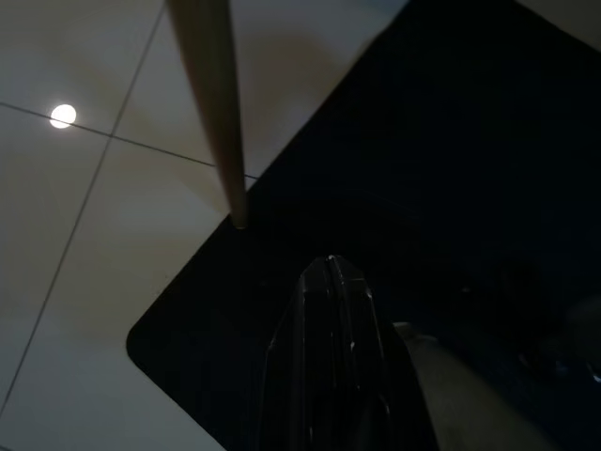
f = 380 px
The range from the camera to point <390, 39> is 72.1 centimetres.
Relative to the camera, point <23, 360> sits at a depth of 63.2 centimetres.
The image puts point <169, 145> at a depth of 68.2 centimetres.
